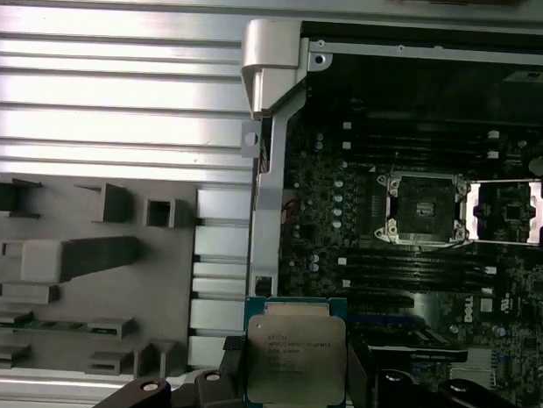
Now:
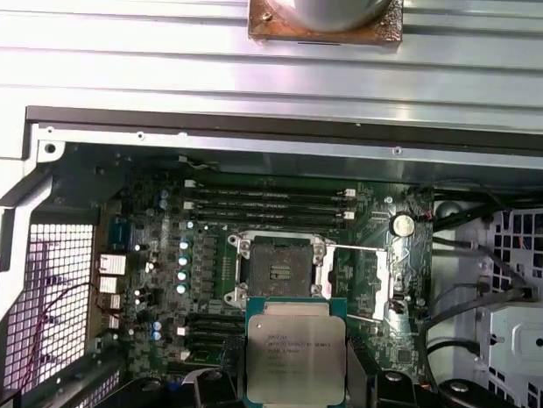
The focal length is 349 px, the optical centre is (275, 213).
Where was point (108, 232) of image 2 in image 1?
hidden
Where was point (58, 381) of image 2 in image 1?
hidden
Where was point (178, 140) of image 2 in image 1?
[434, 53]
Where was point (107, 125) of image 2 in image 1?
[371, 39]
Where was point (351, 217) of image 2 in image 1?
[495, 156]
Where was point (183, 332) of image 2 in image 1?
[345, 262]
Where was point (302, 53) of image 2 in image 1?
[433, 12]
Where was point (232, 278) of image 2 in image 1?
[381, 215]
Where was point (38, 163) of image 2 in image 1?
[308, 72]
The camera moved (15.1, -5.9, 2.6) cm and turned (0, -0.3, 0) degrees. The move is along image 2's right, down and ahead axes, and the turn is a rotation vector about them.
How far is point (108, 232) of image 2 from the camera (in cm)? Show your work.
Match in image 1: hidden, so can't triangulate
Depth ≈ 31.9 cm
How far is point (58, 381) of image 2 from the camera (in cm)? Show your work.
Match in image 1: hidden, so can't triangulate
Depth ≈ 25.8 cm
